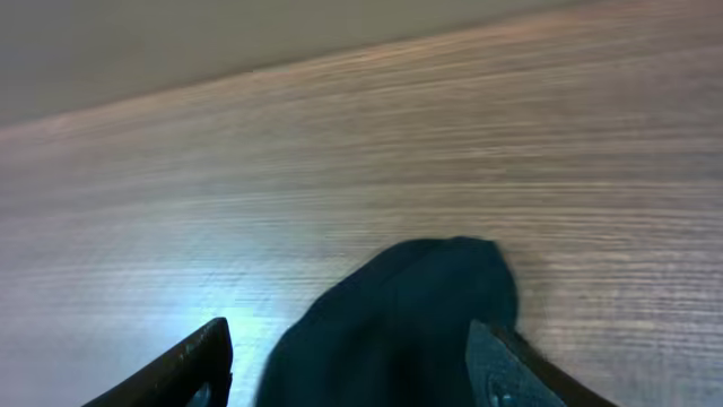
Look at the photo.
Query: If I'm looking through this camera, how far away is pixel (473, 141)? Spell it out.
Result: Nineteen centimetres
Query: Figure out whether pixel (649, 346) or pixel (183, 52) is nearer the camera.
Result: Pixel (649, 346)
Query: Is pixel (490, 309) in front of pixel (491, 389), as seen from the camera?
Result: No
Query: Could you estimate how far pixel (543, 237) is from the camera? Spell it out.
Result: Sixteen centimetres
